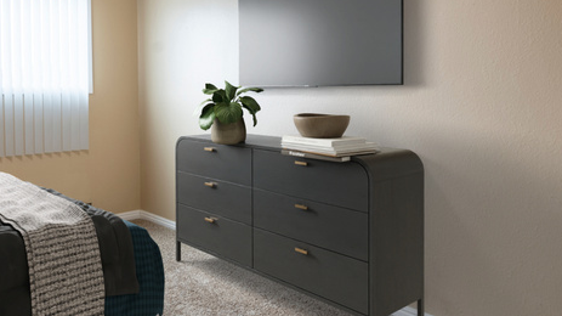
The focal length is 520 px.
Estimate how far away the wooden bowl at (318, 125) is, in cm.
270.5
